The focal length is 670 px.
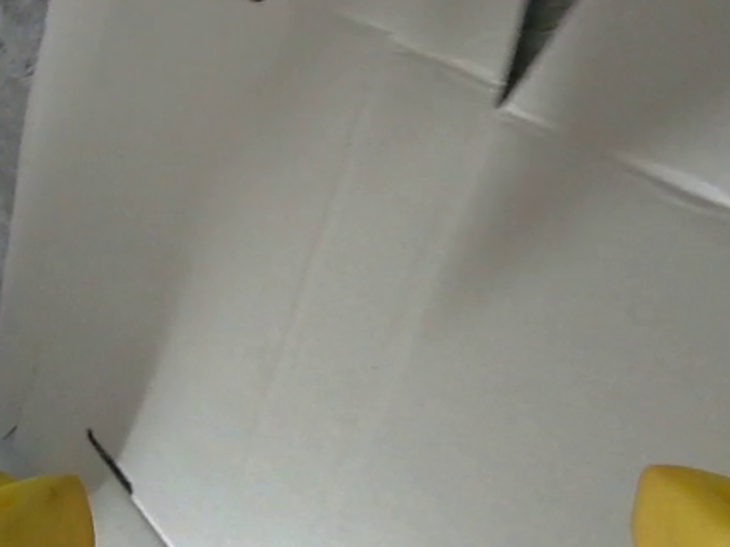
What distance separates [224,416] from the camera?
22.5 centimetres

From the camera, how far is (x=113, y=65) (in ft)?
0.838

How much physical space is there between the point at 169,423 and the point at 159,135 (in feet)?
0.348

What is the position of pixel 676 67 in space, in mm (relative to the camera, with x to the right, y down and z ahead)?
(59, -39, 124)

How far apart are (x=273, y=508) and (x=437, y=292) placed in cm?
9.6

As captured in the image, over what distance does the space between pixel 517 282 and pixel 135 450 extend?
0.602 feet

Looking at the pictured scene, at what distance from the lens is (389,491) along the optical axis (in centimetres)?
17.9

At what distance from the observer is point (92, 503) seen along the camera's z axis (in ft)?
0.959

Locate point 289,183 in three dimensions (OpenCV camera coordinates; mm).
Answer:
(-22, -27, 196)

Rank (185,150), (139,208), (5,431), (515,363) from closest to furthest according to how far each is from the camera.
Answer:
(515,363)
(185,150)
(139,208)
(5,431)

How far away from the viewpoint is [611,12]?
0.131 metres

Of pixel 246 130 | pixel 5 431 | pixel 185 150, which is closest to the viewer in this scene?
pixel 246 130

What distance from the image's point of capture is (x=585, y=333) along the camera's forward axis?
0.140 meters

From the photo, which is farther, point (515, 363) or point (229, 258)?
point (229, 258)

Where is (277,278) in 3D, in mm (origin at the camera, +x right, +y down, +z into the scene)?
(-27, 1, 202)

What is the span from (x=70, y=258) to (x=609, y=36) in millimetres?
242

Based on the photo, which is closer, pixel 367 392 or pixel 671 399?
pixel 671 399

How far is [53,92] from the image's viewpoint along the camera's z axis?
0.954ft

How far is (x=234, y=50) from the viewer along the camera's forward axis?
20.8 cm

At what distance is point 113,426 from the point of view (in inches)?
10.83

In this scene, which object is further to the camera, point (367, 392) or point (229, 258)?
point (229, 258)

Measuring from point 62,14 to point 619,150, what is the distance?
0.251 m

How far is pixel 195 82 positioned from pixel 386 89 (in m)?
0.084
